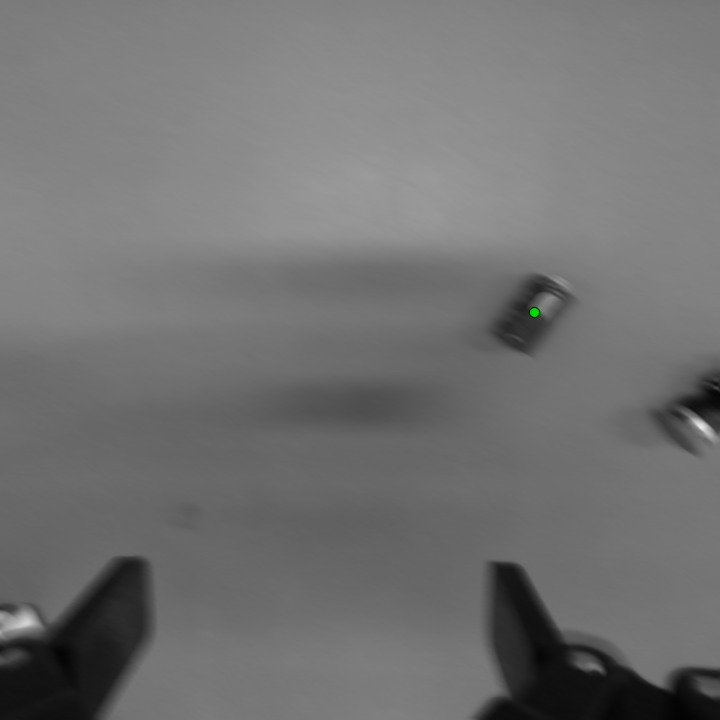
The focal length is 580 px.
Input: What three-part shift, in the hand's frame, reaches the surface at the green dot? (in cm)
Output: right 13.1 centimetres, then up 6.6 centimetres, then forward 24.0 centimetres
